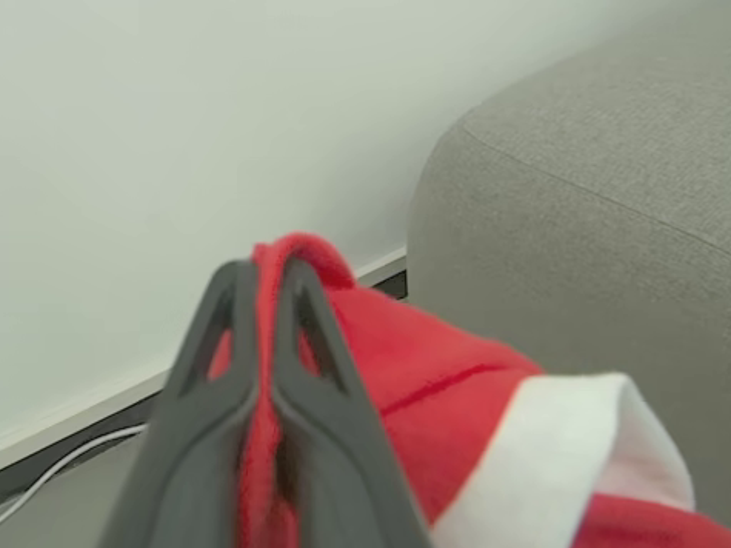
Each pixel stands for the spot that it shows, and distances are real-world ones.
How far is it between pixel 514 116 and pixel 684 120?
113 mm

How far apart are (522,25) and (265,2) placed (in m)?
0.32

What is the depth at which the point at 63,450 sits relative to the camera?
670 millimetres

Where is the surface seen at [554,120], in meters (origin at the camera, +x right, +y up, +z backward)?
(0.134, 0.111, -0.570)

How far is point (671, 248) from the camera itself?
480 mm

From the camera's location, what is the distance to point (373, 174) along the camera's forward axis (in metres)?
0.79

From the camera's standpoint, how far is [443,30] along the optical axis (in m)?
0.75

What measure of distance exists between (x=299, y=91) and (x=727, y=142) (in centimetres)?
33.8

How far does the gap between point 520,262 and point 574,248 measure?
47mm

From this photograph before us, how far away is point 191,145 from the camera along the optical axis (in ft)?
2.06

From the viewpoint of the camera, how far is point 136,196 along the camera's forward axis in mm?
615

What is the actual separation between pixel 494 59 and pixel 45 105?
48.1 cm

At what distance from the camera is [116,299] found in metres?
0.65

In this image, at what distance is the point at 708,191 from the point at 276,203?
14.61 inches

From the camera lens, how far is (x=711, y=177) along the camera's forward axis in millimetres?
493

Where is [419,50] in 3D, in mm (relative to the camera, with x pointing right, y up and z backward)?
(51, 218, -744)

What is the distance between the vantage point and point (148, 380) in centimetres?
70.0

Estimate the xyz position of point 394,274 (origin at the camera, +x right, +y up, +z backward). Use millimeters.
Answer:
(30, -1, -844)
